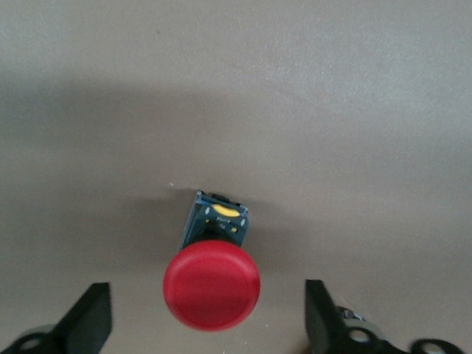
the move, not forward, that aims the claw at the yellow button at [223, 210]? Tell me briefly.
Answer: Just 6mm to the right and 36mm up.
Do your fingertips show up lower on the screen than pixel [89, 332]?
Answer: No.
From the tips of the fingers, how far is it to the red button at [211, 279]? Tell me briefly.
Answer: 31mm from the fingertips.
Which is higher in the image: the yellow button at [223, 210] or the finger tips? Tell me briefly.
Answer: The yellow button at [223, 210] is higher in the image.
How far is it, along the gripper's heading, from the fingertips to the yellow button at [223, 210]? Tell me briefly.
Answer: Close to 11mm.
